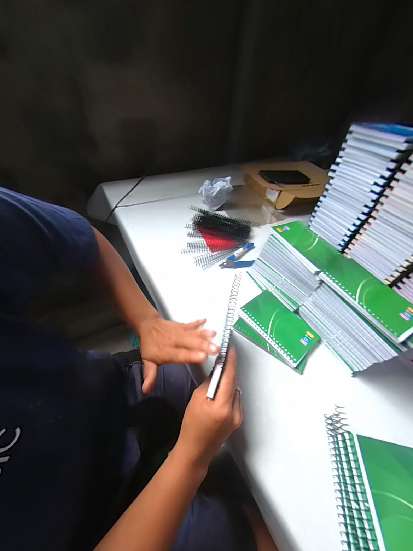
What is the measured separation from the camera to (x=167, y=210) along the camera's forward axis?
63.5 cm

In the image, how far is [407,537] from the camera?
0.190m

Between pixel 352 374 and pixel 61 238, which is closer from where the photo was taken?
pixel 61 238

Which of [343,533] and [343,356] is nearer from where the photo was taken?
[343,533]

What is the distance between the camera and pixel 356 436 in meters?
0.240

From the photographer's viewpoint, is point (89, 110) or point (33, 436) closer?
point (33, 436)

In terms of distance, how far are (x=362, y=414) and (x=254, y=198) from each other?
0.625 metres

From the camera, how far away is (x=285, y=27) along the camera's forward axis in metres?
0.691

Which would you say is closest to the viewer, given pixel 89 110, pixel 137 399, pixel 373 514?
pixel 373 514

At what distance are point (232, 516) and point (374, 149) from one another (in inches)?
24.83

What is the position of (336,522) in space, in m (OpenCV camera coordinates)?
(0.142, 0.271, 0.220)

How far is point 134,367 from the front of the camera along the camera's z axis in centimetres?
42.4

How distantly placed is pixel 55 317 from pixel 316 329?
0.400 metres

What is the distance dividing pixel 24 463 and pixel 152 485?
0.131 metres

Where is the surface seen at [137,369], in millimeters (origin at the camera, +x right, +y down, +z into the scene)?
(-146, 198, 423)

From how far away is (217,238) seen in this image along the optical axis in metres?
0.531

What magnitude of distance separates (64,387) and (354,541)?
0.335 meters

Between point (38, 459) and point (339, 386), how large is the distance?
38.9 cm

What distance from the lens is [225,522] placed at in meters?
0.327

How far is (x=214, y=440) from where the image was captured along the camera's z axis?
0.758 ft

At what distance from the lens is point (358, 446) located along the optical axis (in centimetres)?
23.4

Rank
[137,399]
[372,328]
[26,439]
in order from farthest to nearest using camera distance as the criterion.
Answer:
1. [137,399]
2. [372,328]
3. [26,439]

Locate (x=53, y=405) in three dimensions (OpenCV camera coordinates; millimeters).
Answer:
(-149, 126, 194)
